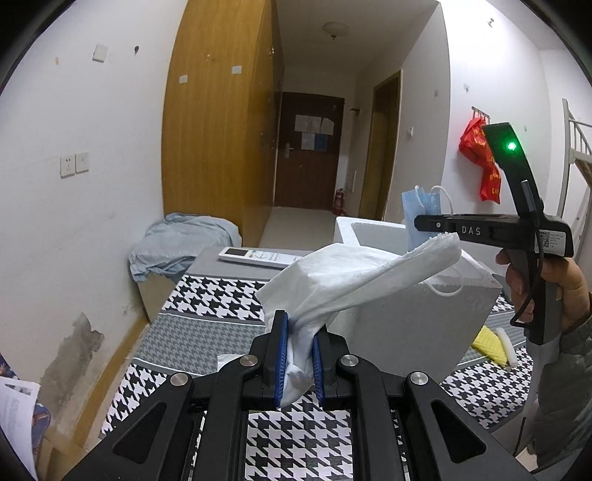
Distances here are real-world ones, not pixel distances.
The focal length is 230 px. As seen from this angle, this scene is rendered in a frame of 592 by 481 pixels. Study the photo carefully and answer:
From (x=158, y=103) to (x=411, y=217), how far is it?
5.076 feet

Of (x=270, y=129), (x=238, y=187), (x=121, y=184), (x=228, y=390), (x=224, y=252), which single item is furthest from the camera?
(x=270, y=129)

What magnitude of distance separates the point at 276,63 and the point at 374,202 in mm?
2118

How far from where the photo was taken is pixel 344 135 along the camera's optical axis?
3381 millimetres

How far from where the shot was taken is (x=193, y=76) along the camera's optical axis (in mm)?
980

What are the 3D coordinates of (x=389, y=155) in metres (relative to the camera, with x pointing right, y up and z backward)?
(0.969, 1.079, -2.087)

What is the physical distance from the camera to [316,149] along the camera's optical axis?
3495 millimetres

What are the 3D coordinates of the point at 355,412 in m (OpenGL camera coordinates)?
(0.019, -0.050, -0.060)

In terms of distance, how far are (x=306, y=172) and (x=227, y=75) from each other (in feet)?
9.02

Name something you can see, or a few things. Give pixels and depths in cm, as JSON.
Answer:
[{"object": "worktop", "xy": [206, 322], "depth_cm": 32.5}, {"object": "white remote", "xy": [259, 256], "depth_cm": 50.1}, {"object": "white cloth", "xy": [356, 274], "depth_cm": 10.2}]

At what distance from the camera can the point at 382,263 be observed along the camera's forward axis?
0.11m

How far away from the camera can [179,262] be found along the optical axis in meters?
1.00

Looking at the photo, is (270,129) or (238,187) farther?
(270,129)

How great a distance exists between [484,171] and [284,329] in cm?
181.8

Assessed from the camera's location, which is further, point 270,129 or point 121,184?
point 270,129

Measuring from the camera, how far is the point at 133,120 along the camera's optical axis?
2.667 feet

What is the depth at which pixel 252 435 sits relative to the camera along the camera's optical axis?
179 millimetres

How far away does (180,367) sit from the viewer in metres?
0.24
